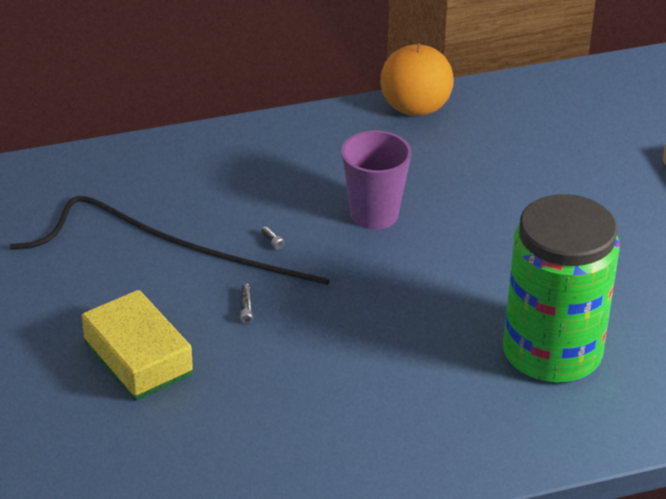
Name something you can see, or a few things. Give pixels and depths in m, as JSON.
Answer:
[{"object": "jar", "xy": [560, 288], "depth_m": 1.486}]

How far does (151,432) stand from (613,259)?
1.372 feet

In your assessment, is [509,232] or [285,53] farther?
[285,53]

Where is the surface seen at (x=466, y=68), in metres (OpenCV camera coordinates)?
(0.241, -0.326, 3.192)

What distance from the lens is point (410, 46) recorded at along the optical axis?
1.849m

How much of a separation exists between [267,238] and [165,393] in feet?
0.735

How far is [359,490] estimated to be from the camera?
1463 mm

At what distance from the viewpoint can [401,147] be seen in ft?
5.603

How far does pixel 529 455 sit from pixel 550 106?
51.1 cm

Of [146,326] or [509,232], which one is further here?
[509,232]

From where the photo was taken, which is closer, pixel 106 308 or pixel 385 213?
pixel 106 308

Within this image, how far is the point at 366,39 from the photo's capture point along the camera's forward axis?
144.99 inches

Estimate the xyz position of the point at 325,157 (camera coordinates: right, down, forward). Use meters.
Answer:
(-0.007, -0.094, 1.811)

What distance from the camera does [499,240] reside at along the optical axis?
1713 mm

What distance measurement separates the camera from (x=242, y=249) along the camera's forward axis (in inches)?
66.81

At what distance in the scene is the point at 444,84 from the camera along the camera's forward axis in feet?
6.014

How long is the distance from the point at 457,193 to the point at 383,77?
0.162m

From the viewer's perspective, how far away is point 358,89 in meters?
3.544
